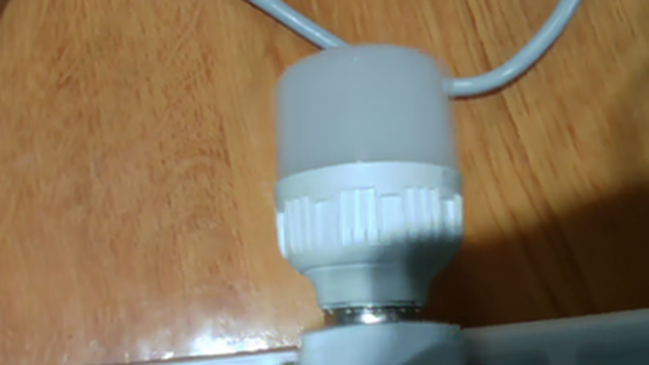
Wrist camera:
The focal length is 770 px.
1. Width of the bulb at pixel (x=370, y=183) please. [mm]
roughly 47 millimeters
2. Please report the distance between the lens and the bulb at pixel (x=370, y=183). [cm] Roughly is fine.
roughly 19 centimeters
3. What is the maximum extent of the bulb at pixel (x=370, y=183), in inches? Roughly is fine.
roughly 3 inches
